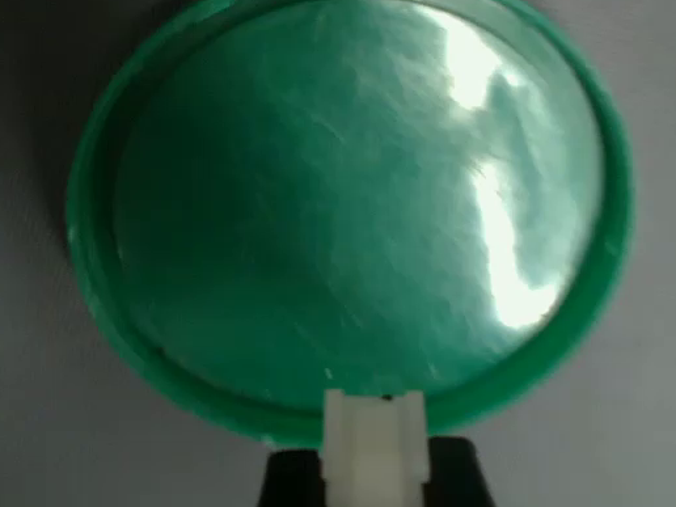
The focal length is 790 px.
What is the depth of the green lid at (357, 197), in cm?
12.6
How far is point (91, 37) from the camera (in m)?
0.118
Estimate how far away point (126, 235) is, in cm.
12.9
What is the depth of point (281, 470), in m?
0.103
